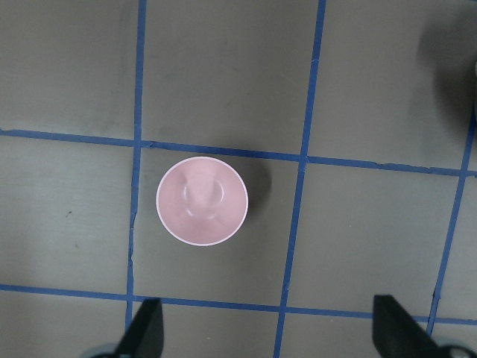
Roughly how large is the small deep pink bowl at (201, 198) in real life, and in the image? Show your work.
Real span ~ 12.0 cm
Edge pixels: (156, 201), (247, 201)
Span in pixels = 247 - 156 = 91 px
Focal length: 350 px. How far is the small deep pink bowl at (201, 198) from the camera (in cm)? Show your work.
Depth = focal length * real span / span in pixels = 350 * 12.0 / 91 = 46.2 cm
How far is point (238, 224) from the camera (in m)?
0.460
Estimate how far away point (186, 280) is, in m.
0.531
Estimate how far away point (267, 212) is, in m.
0.513
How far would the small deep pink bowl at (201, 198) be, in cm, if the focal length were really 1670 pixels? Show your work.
Depth = focal length * real span / span in pixels = 1670 * 12.0 / 91 = 220.2 cm
